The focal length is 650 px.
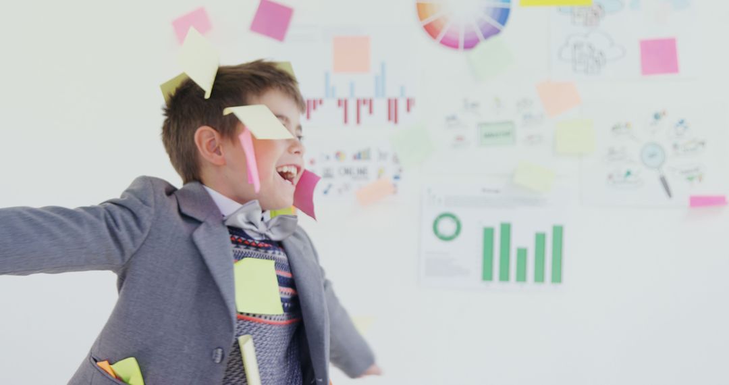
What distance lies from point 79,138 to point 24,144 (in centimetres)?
14

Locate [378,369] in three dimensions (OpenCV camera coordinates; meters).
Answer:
(0.02, 0.31, 1.16)

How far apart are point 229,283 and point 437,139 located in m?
0.77

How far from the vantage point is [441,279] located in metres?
1.50

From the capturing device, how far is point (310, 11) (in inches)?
60.4

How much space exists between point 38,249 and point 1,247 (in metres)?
0.04

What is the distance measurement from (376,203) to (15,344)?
94 centimetres

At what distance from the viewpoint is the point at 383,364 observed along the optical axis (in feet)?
4.92

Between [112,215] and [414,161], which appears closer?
[112,215]

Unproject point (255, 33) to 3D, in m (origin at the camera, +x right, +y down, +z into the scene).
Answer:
(-0.26, -0.38, 1.55)

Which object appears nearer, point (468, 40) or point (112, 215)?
point (112, 215)

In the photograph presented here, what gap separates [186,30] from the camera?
5.16 ft

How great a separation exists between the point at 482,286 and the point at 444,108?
420 millimetres

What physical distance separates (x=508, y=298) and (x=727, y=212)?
0.52m

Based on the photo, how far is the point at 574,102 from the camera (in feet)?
4.83

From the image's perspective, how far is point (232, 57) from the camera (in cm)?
155

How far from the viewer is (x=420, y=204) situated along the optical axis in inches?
59.1

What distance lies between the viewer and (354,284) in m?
1.52

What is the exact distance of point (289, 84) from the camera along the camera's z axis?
1050 mm

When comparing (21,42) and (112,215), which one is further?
(21,42)

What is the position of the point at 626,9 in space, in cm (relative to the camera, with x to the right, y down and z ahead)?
(59, -41, 147)
